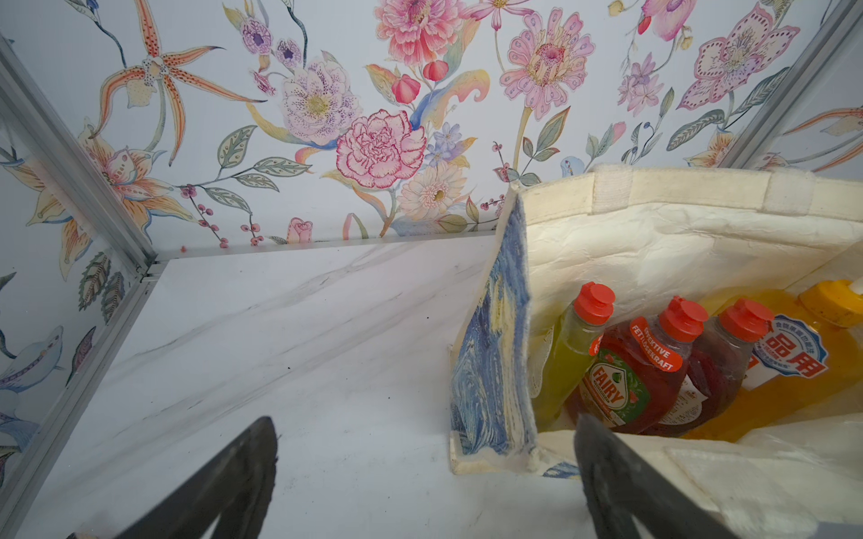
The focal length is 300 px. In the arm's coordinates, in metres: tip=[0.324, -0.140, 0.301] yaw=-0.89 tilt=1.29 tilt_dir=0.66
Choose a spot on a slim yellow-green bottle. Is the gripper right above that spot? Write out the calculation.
Slim yellow-green bottle: pixel (580, 326)
Where the gripper would land: below the picture
Gap right in the picture ≈ 0.141 m
Gap up in the picture ≈ 0.122 m
Picture right, in the arm's axes = (cos(yaw), sin(yaw)) = (cos(-0.89), sin(-0.89)) = (0.629, -0.777)
Picture up, in the arm's axes = (-sin(yaw), cos(yaw)) = (0.777, 0.629)
Move = gap right * picture right + gap up * picture up = 0.141 * (0.629, -0.777) + 0.122 * (0.777, 0.629) = (0.183, -0.033) m
Target = tip + move = (0.324, -0.140) + (0.183, -0.033) = (0.507, -0.173) m
Distance to move = sqrt(0.183^2 + (-0.033)^2) = 0.186 m
Lined up (within 0.02 m)? 0.186 >= 0.02, so no
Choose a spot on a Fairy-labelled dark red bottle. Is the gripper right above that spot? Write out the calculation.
Fairy-labelled dark red bottle: pixel (627, 390)
Where the gripper would land: below the picture
Gap right in the picture ≈ 0.212 m
Gap up in the picture ≈ 0.103 m
Picture right, in the arm's axes = (cos(yaw), sin(yaw)) = (cos(-0.89), sin(-0.89)) = (0.629, -0.777)
Picture up, in the arm's axes = (-sin(yaw), cos(yaw)) = (0.777, 0.629)
Move = gap right * picture right + gap up * picture up = 0.212 * (0.629, -0.777) + 0.103 * (0.777, 0.629) = (0.213, -0.100) m
Target = tip + move = (0.324, -0.140) + (0.213, -0.100) = (0.537, -0.240) m
Distance to move = sqrt(0.213^2 + (-0.100)^2) = 0.235 m
Lined up (within 0.02 m)? 0.235 >= 0.02, so no
